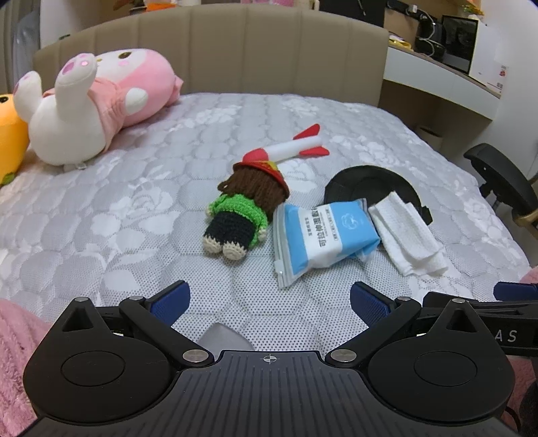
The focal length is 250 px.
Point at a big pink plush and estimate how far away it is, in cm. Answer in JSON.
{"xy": [94, 101], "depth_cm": 31.9}
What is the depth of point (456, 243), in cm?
29.2
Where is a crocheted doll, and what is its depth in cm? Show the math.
Pixel: (245, 208)
Edges: (220, 196), (268, 222)
Span in the image = √((268 − 220)² + (222 − 196)²) = 55 px
True span ≈ 5.8 cm
Depth = focal length × true span / span in the image = 250 × 5.8 / 55 = 26.4 cm
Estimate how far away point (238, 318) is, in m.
0.204
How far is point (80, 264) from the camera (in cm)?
22.0
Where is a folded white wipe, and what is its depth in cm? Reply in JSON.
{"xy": [405, 232], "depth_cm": 26.2}
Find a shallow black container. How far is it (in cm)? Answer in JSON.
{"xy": [367, 180], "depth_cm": 29.8}
